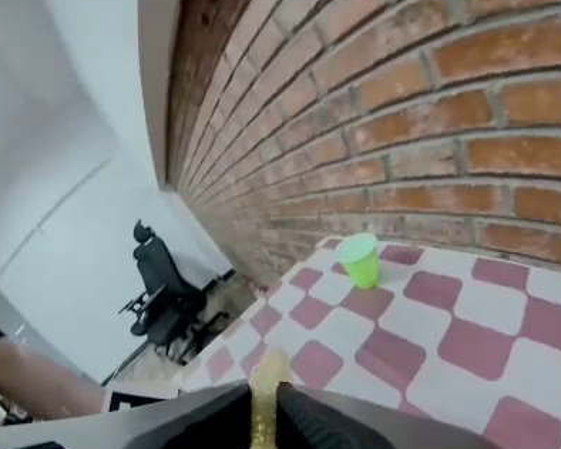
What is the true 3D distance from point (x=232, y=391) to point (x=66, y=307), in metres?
From point (x=232, y=391) to point (x=66, y=307) it is 3.418 m.

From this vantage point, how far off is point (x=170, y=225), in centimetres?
In camera coordinates, point (x=170, y=225) has a depth of 255.5 cm.

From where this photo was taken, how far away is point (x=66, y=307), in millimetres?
Looking through the camera, point (x=66, y=307) is about 1907 mm away.

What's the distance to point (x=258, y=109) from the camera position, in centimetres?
From where the picture was taken, point (x=258, y=109) is about 53.6 cm away.

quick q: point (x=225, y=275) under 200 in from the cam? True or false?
True.

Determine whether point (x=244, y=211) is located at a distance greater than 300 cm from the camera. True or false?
False.

